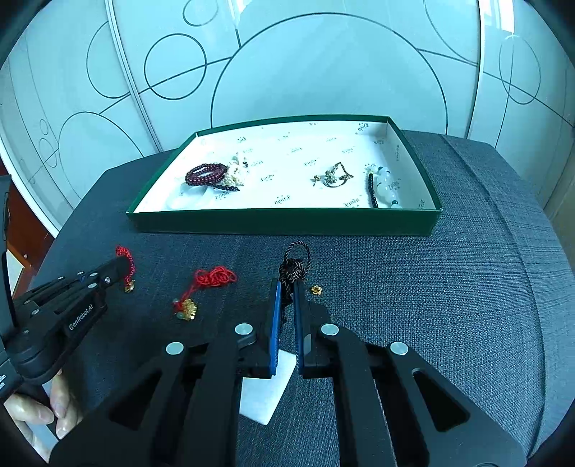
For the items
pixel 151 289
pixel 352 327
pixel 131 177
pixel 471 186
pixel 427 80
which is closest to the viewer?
pixel 352 327

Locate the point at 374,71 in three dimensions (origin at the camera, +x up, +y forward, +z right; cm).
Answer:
(28.2, 29.0, 15.2)

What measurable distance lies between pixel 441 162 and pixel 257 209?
272 millimetres

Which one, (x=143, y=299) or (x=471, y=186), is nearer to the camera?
(x=143, y=299)

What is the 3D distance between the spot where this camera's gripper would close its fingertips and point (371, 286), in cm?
7.1

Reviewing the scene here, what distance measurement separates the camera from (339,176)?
0.250m

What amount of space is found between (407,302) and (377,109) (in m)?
0.358

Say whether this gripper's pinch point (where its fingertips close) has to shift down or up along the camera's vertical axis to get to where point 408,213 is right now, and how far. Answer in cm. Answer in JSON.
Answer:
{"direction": "up", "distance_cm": 5.2}

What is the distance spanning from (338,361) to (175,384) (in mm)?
52

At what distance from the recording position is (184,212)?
19.6cm

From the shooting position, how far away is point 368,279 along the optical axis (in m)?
0.163

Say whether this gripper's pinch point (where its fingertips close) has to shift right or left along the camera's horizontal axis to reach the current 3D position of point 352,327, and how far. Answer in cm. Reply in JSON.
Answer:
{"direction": "right", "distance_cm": 4.4}

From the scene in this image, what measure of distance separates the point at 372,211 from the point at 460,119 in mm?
400

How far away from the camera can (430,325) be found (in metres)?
0.128

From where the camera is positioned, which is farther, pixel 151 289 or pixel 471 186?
pixel 471 186

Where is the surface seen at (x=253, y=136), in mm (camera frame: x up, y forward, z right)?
(161, 343, -58)

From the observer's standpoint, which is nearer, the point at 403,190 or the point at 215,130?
the point at 403,190

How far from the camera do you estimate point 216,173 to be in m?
0.260

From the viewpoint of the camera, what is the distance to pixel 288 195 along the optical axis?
239 millimetres

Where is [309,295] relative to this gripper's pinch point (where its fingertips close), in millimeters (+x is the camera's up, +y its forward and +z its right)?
(-11, 34, 15)

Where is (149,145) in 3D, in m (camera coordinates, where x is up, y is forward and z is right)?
(0.219, 0.445, -0.347)

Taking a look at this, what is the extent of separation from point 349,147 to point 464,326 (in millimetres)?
264

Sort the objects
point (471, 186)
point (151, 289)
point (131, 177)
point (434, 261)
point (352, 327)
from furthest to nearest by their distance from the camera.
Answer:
point (131, 177), point (471, 186), point (151, 289), point (434, 261), point (352, 327)

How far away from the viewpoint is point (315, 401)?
0.362 ft

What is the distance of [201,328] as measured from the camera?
0.154 m

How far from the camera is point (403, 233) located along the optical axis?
0.588ft

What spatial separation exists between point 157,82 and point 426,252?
21.11 inches
